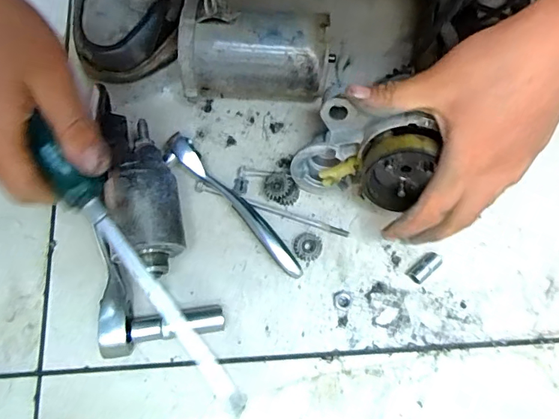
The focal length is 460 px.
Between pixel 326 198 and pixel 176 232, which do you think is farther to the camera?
pixel 326 198

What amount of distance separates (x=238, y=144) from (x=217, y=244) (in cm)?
8.7

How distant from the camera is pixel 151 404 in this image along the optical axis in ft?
1.048

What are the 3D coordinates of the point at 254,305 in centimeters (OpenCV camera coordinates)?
(-1.9, 7.3, 34.4)

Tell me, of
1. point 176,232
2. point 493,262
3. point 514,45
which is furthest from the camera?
point 493,262

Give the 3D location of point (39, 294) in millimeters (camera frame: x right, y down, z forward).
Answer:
(-180, 64, 339)

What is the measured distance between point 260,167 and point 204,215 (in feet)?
0.201

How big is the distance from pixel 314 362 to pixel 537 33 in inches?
9.83

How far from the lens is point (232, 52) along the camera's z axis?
0.343 m

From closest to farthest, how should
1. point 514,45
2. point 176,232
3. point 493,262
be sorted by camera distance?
1. point 514,45
2. point 176,232
3. point 493,262

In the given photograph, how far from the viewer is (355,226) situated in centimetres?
36.4

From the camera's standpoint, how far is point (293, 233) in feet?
1.182

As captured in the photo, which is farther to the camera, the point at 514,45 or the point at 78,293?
the point at 78,293

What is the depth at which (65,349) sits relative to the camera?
1.071ft

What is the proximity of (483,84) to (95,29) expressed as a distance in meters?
0.297

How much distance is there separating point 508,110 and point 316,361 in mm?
209

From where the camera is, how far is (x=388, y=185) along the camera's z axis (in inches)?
13.20

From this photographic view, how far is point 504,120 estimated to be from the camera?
25.8 cm

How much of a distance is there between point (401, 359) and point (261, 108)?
23.1 centimetres

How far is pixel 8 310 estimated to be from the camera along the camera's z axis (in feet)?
1.093

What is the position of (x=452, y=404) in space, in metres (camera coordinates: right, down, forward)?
(0.123, 0.139, 0.329)

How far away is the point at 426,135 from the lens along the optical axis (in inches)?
11.95

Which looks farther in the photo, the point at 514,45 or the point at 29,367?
the point at 29,367
